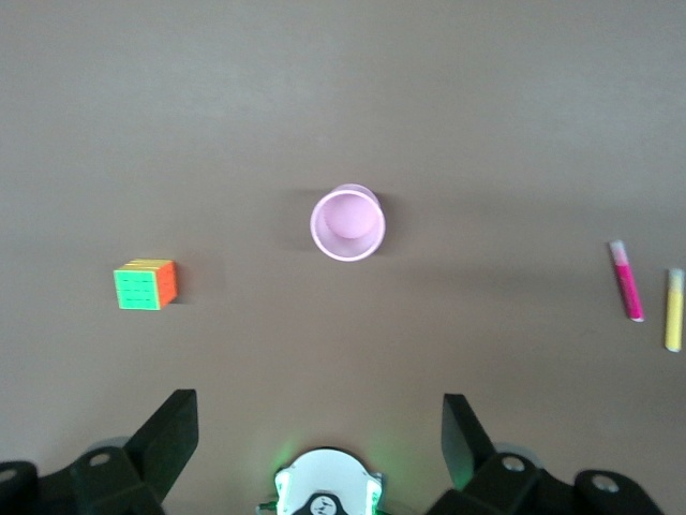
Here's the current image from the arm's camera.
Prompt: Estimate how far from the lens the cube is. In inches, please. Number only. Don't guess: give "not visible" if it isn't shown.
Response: 23.6

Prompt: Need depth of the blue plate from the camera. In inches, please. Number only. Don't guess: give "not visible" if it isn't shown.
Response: not visible

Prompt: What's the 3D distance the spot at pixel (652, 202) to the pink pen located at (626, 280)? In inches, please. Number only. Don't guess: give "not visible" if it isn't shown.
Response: 4.5

